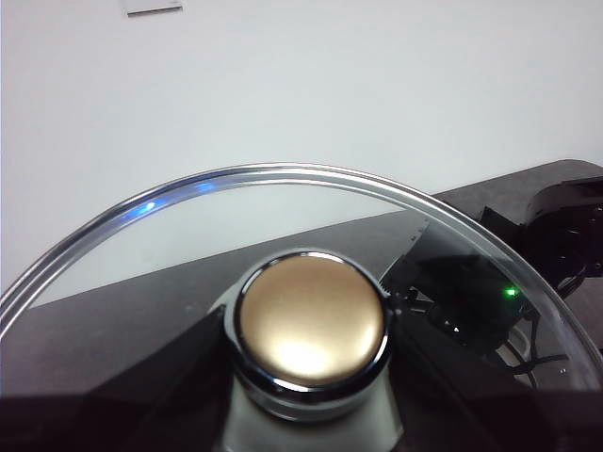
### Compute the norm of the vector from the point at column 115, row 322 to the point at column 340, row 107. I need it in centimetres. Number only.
58.1

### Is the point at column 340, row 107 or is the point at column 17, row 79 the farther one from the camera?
point at column 340, row 107

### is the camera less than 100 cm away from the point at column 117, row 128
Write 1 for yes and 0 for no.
1

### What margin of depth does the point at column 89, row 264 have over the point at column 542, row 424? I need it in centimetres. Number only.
77.0

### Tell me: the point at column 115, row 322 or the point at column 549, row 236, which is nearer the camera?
point at column 549, row 236

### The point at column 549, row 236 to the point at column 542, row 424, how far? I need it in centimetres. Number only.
35.0

